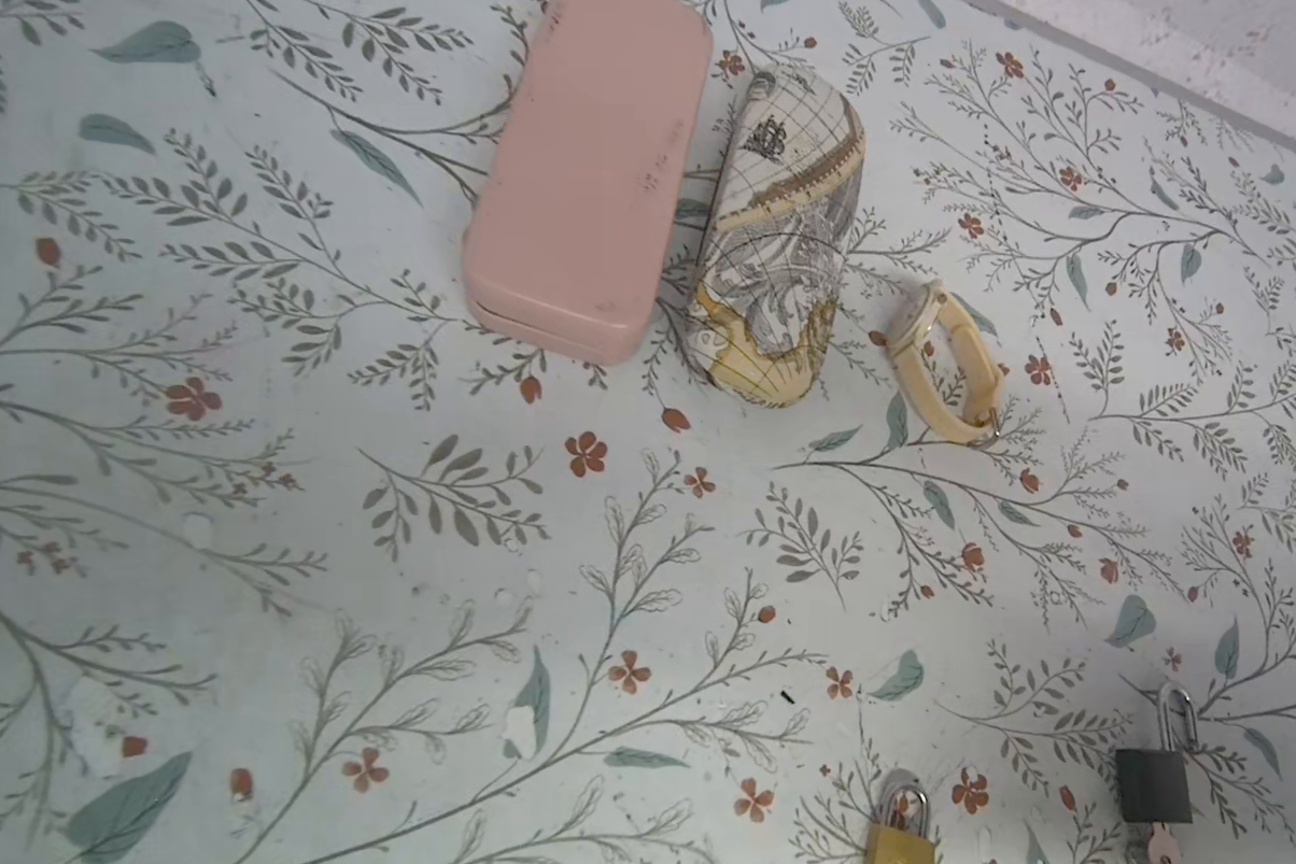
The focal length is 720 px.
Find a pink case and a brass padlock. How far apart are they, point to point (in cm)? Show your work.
Pink case: pixel (568, 232), depth ≈ 26.6 cm
Brass padlock: pixel (899, 838), depth ≈ 26.6 cm
Difference in the image plane ≈ 24.2 cm
Depth difference = 26.6 − 26.6 = 0.0 cm
Straight-line distance = √(difference in the image plane² + depth difference²) = √(24.2² + 0.0²) = 24.2 cm
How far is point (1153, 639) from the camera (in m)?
0.347
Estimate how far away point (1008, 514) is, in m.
0.338
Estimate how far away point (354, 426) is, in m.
0.253
